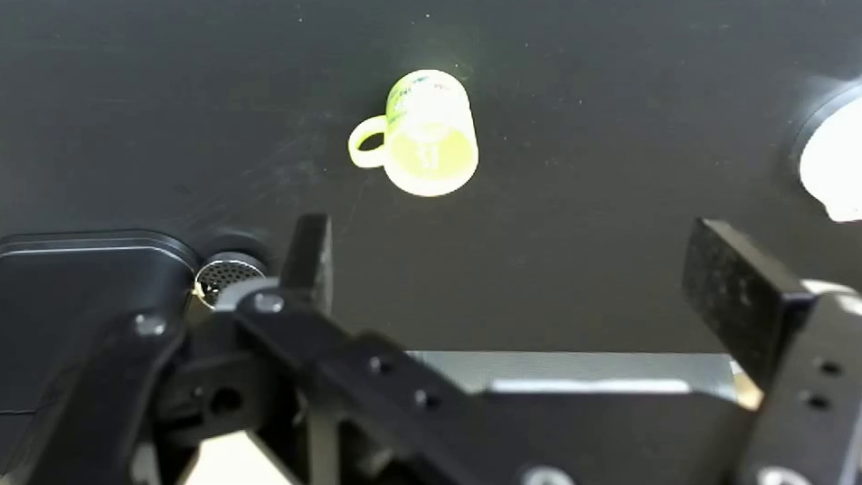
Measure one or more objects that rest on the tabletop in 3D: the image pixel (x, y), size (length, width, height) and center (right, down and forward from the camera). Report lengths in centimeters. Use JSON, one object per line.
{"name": "yellow mug", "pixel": [430, 147], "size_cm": [11.4, 8.9, 10.2], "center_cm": [-1.6, -10.9, 63.7]}

